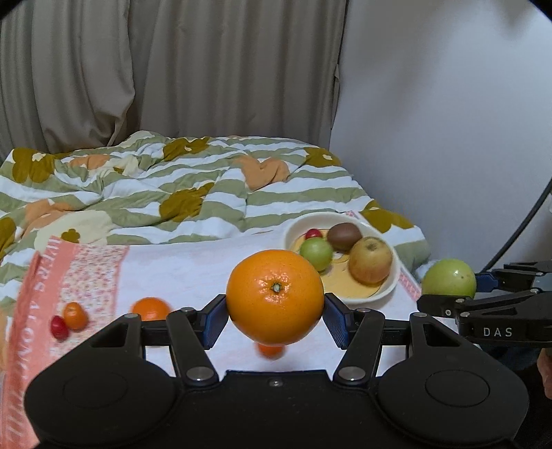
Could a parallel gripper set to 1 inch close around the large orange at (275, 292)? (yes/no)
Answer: No.
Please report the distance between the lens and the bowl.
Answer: Approx. 18.4 inches.
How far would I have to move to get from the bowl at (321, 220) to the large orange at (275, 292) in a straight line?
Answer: Approx. 13.9 inches.
